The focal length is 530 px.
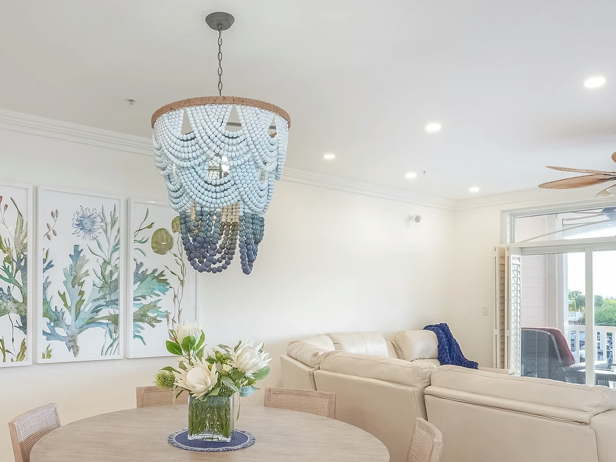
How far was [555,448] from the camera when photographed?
7.74 ft

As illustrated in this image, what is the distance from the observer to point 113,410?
11.8 ft

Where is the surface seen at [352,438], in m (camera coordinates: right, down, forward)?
(0.17, 0.87, 2.18)

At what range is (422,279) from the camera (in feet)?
21.6

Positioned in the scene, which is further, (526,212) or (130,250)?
(526,212)

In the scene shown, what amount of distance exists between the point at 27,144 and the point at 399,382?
280 cm

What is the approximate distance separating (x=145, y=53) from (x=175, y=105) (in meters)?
0.67

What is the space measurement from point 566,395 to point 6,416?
3143 millimetres

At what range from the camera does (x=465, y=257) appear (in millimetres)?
6970

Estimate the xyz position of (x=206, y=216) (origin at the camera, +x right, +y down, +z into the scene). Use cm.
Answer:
(-50, -6, 247)

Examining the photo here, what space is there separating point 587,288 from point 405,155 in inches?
113

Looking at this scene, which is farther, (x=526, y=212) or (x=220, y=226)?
(x=526, y=212)

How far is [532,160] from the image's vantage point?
16.9 feet

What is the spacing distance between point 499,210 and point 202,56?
4919 mm

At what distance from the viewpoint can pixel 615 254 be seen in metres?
6.15

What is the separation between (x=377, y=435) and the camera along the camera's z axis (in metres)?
3.02

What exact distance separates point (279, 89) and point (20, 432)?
7.53ft

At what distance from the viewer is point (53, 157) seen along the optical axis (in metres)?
3.46

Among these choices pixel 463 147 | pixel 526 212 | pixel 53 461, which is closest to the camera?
pixel 53 461

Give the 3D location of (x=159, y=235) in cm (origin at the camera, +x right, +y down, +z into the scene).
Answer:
(-116, 4, 392)

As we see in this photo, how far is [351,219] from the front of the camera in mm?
5763

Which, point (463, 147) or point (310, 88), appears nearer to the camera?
point (310, 88)

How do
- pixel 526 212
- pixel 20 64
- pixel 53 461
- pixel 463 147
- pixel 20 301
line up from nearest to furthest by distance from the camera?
pixel 53 461 → pixel 20 64 → pixel 20 301 → pixel 463 147 → pixel 526 212
